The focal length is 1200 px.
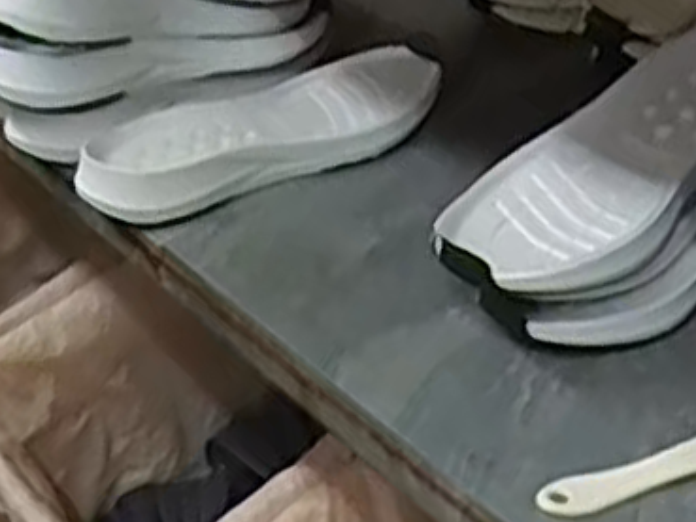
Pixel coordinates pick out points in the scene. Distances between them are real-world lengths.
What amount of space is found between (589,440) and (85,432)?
1018 mm

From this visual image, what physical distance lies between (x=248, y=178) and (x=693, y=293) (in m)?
0.31

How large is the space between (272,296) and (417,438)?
0.486 ft

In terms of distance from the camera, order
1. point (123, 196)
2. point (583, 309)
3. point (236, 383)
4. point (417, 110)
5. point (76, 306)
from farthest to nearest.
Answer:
1. point (236, 383)
2. point (76, 306)
3. point (417, 110)
4. point (123, 196)
5. point (583, 309)

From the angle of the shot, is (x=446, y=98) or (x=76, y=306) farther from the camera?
(x=76, y=306)

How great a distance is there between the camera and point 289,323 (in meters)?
0.71

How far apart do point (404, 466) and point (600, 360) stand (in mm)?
125

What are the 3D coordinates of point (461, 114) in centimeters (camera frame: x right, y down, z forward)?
(8.6, -11.2, 91.8)

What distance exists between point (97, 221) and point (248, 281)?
0.17 m

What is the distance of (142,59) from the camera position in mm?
872

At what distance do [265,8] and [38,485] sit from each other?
2.092 feet

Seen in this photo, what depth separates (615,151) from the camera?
27.67 inches

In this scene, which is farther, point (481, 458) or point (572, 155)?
point (572, 155)

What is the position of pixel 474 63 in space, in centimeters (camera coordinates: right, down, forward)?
(10.1, -15.8, 96.9)

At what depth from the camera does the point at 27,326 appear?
1.41m

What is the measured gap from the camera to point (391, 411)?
25.34 inches

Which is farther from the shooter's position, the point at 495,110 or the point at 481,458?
the point at 495,110

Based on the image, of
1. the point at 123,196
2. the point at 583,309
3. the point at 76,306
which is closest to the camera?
the point at 583,309

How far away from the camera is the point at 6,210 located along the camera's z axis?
1.85 metres

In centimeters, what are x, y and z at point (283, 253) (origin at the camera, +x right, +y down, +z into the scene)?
(-4.1, -0.5, 76.4)

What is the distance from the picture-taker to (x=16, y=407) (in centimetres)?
142.9

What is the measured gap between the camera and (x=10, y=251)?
187.6cm

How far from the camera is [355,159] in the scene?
2.790ft
